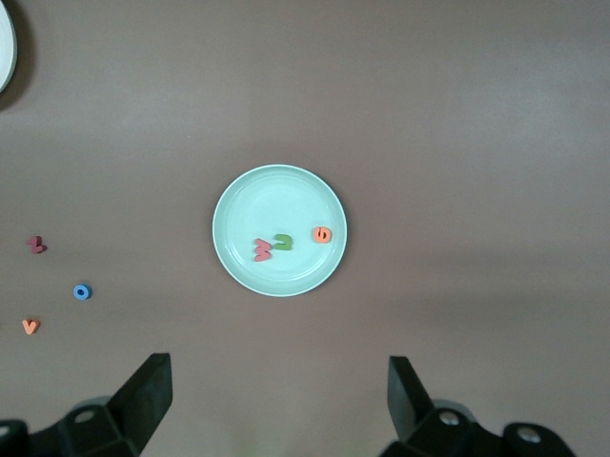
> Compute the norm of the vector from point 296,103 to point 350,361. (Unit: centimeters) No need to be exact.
Roughly 42 cm in a straight line.
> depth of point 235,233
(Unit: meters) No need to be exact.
About 0.56 m from the camera.
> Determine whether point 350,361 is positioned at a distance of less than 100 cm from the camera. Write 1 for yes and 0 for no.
1
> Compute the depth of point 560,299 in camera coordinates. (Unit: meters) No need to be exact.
About 0.57 m.
